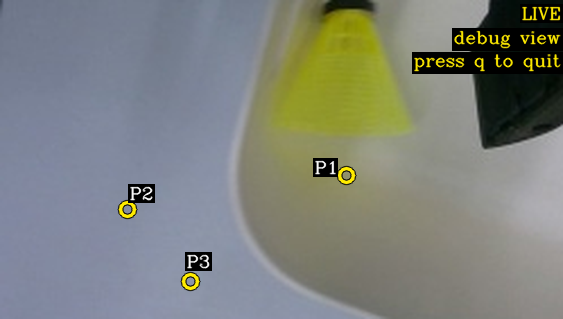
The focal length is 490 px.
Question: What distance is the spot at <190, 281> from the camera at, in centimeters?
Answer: 29.7

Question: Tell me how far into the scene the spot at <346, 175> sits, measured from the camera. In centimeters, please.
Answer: 27.7

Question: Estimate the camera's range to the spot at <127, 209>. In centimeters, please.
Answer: 28.9

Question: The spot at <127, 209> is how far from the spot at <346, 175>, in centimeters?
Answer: 13.0

